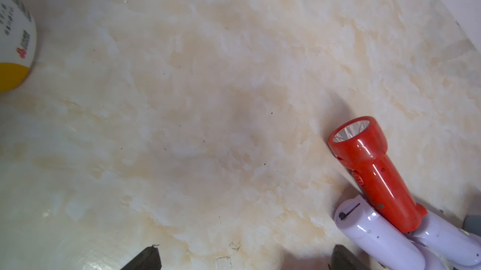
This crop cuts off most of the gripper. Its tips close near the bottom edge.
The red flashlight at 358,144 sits 165 mm from the camera.
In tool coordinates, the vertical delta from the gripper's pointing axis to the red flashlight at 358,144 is 22 mm up.
